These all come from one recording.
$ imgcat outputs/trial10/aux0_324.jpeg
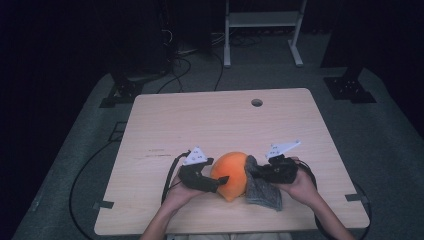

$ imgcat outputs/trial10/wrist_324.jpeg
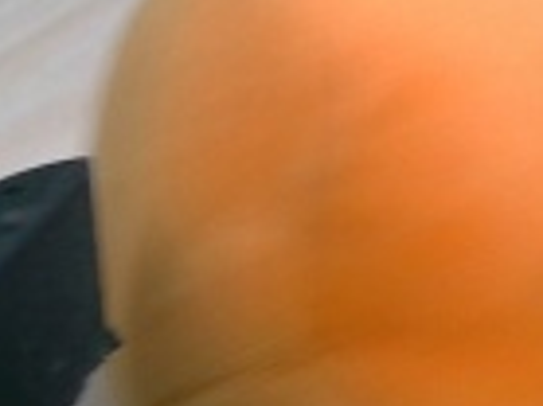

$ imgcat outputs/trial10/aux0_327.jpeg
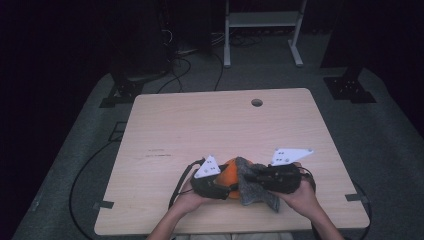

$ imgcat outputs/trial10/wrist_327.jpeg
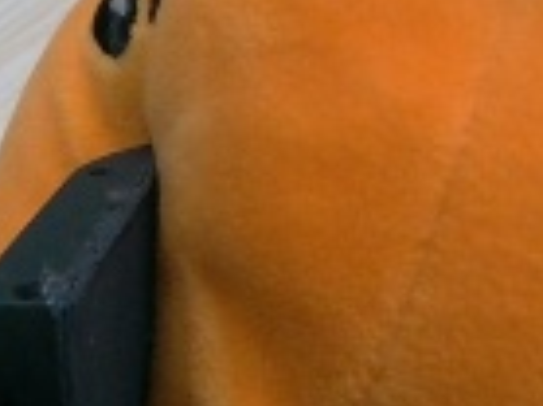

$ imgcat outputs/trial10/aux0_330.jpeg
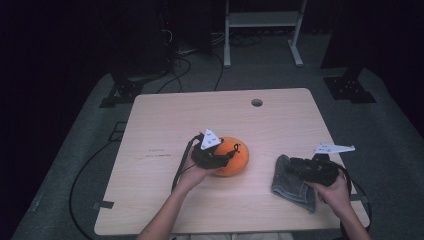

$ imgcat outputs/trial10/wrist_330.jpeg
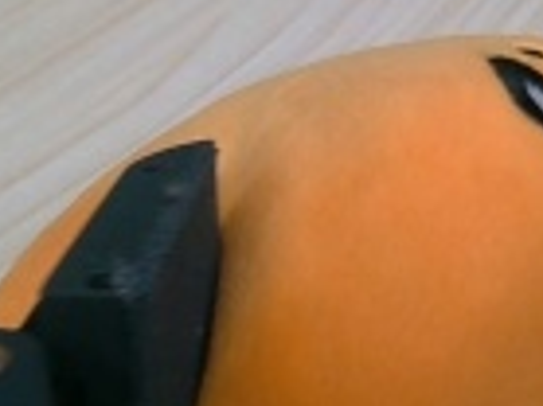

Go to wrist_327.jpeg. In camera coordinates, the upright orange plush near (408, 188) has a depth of 7.1 cm.
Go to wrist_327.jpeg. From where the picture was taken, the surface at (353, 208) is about 7.3 cm away.
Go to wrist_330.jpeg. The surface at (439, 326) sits 8.6 cm from the camera.
